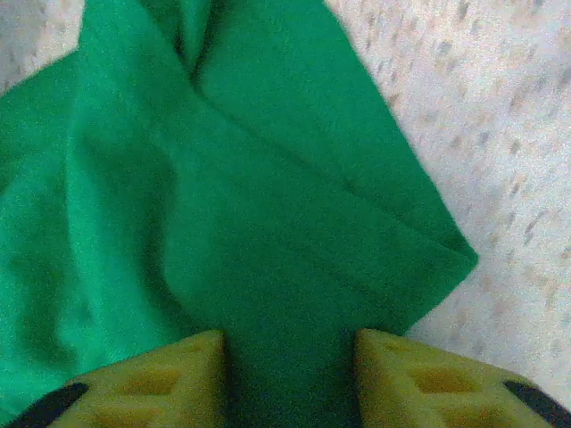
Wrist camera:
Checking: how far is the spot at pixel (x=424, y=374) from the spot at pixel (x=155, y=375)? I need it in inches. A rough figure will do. 2
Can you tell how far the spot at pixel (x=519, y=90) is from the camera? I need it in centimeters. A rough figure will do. 10
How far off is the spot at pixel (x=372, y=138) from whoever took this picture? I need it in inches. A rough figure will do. 4
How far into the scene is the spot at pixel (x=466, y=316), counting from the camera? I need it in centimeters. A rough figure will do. 9
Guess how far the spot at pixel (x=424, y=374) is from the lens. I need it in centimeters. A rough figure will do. 7
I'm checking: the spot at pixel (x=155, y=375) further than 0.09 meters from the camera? No
